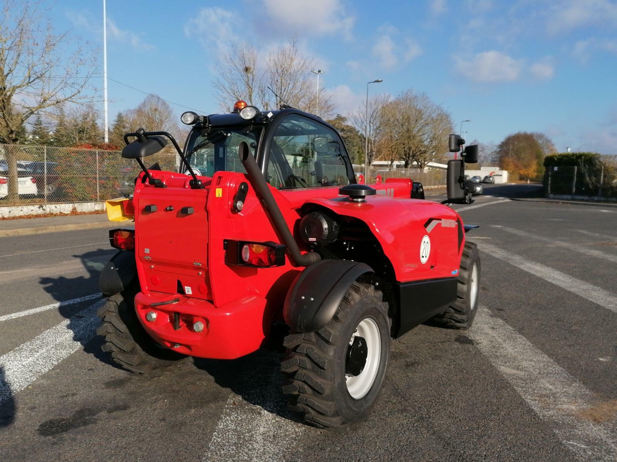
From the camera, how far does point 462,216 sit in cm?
1780

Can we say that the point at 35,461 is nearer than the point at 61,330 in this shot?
Yes

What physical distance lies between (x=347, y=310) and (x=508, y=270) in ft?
20.0

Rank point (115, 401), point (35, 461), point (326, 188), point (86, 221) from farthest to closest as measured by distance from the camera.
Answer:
1. point (86, 221)
2. point (326, 188)
3. point (115, 401)
4. point (35, 461)

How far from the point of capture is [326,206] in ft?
10.6

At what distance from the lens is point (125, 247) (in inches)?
145

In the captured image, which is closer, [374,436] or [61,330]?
[374,436]

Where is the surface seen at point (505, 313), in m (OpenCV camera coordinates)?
(2.34, 0.98, 5.73)

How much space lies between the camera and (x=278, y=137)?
12.4 ft

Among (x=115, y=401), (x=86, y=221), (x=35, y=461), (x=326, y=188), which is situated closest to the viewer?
(x=35, y=461)

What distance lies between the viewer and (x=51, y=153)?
1675 cm

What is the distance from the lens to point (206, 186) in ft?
10.2

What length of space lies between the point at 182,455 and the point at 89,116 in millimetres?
27595

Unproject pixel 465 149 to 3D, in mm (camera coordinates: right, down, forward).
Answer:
(1477, -763, 4547)

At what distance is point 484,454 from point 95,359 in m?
3.23

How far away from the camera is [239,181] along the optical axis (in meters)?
2.85

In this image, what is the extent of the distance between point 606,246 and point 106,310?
429 inches

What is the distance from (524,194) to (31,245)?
34526 mm

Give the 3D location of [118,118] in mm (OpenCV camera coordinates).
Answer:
(-18920, -11275, 48188)

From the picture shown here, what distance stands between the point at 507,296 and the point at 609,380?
2702 mm

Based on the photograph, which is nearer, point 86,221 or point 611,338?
point 611,338

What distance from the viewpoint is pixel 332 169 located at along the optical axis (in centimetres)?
444

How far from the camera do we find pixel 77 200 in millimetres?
18031
